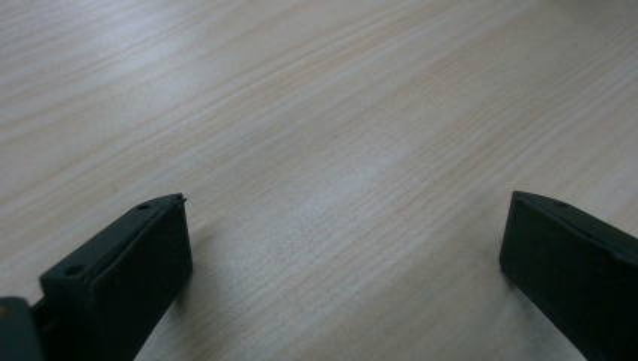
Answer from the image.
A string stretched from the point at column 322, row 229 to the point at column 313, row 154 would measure 1 inch.
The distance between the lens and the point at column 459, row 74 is 5 inches.
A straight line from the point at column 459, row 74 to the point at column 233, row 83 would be 4 inches long.
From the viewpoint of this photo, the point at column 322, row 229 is 4 inches away.
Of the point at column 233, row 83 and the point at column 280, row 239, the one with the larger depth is the point at column 233, row 83.
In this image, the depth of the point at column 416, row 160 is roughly 5 inches.
